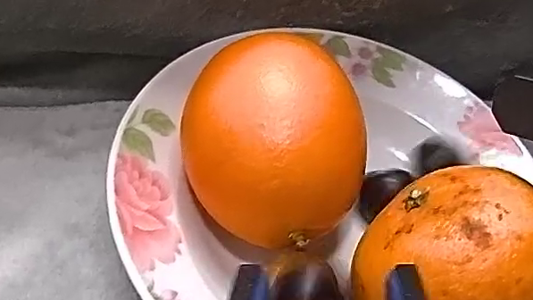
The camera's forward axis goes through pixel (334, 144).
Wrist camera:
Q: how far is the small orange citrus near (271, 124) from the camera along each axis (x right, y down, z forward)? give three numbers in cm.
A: (-1.7, -0.5, 16.9)
